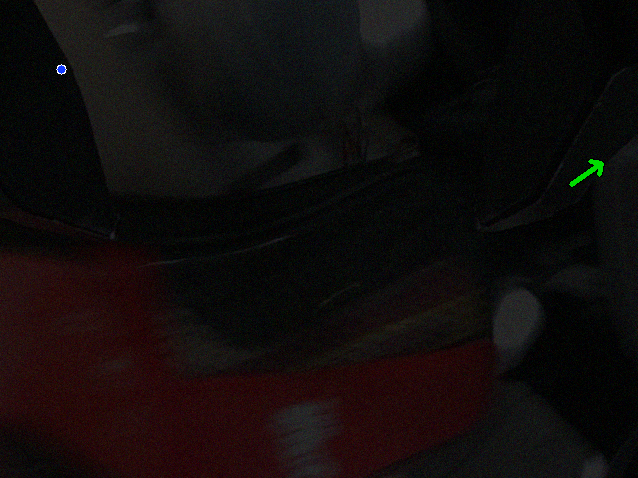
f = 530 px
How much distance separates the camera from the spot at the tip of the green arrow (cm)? Approx. 7.0 cm
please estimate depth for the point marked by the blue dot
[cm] Approx. 9.0 cm
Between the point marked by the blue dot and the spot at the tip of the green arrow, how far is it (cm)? Approx. 8.5 cm
